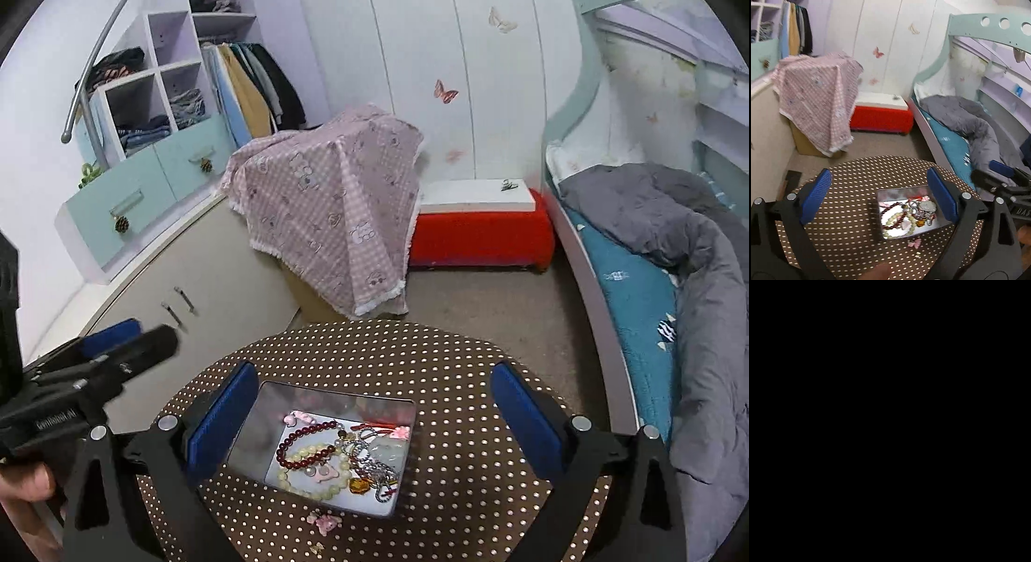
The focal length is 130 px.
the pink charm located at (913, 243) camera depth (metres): 0.204
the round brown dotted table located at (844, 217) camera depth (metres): 0.224
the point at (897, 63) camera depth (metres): 1.356
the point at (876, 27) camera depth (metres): 1.027
